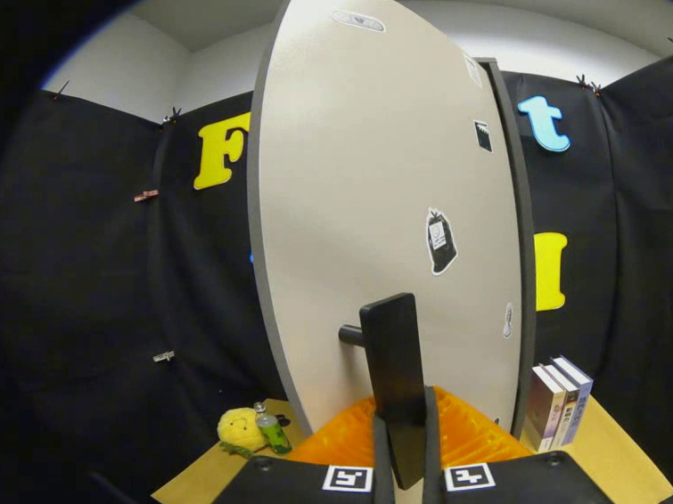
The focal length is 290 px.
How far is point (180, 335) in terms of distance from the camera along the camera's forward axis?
0.951 metres

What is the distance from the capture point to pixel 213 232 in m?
0.940

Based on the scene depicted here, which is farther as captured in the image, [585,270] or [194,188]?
[194,188]

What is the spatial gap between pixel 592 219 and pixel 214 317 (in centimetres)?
133.4

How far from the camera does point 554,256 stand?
718 millimetres

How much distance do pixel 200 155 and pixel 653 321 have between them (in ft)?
5.535

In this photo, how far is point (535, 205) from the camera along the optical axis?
72.9 cm

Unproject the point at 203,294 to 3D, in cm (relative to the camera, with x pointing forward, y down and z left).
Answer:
(94.1, 15.7, 47.3)

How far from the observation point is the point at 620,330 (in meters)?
0.607

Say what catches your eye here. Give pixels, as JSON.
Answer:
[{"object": "cabinet door", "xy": [377, 202]}]

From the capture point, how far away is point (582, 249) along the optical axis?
2.259ft

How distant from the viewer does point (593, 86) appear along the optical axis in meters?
0.619

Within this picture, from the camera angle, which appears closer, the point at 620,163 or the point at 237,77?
the point at 620,163

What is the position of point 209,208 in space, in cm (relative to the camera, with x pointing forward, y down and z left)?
(94.1, -17.1, 44.7)

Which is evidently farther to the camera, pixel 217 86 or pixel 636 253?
pixel 217 86

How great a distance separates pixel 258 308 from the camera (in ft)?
2.998

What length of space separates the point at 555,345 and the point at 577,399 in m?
0.460

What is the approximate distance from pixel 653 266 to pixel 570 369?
531 millimetres
